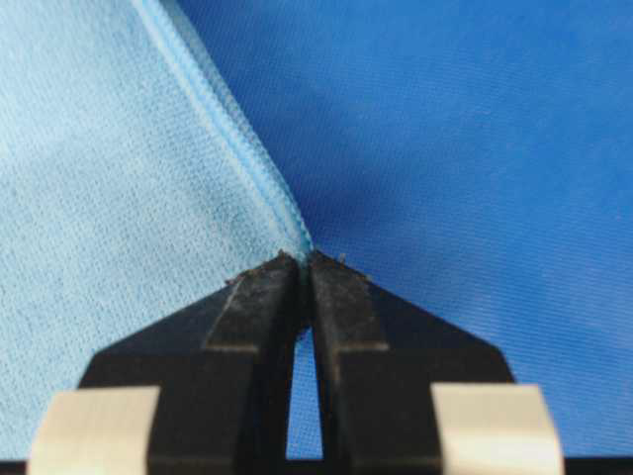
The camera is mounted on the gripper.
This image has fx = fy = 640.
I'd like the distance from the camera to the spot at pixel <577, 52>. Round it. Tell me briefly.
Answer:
Estimated at 18 cm.
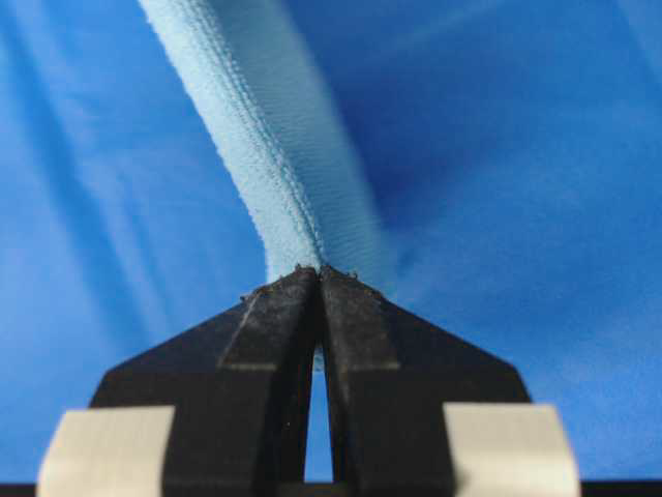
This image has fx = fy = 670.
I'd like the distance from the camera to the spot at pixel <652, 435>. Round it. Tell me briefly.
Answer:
Estimated at 27 cm.
